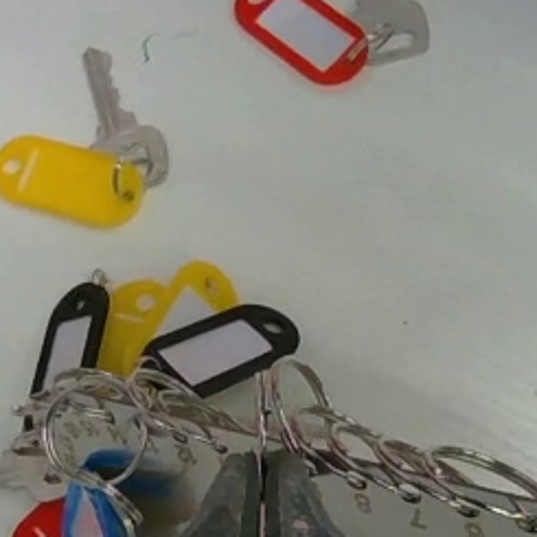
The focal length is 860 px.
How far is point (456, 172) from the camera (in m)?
0.248
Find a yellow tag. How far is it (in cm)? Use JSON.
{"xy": [147, 307], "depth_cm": 24.3}
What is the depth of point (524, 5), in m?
0.262
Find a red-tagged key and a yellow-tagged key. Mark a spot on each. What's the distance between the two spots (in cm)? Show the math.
Red-tagged key: pixel (290, 20), depth: about 26.3 cm
Yellow-tagged key: pixel (80, 185), depth: about 25.1 cm
Difference in the image plane: about 8.2 cm
Depth difference = 26.3 - 25.1 = 1.2 cm
Distance = sqrt(difference in the image plane^2 + depth difference^2) = sqrt(8.2^2 + 1.2^2) = 8.3 cm
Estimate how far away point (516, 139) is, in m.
0.250
